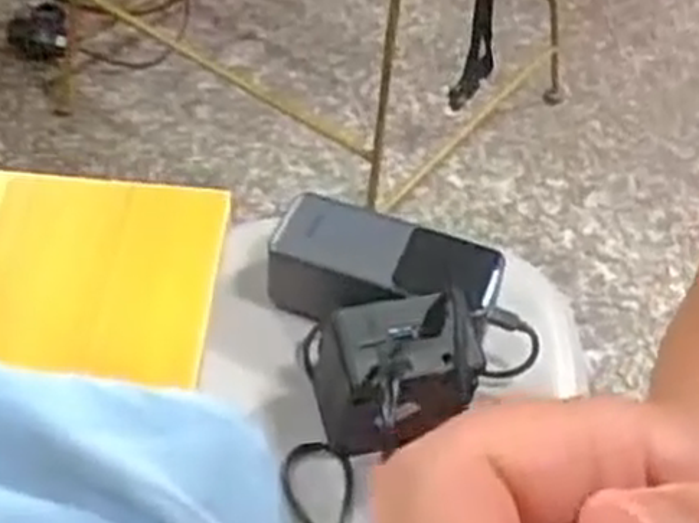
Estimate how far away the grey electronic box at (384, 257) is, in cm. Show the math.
Edges: (269, 240), (491, 305)
True size ≈ 13.2 cm
Apparent size = sqrt((491 - 269)^2 + (305 - 240)^2) = 231 px
Focal length ≈ 1050 px
Distance from the camera = focal length * true size / apparent size = 1050 * 13.2 / 231 = 60.0 cm
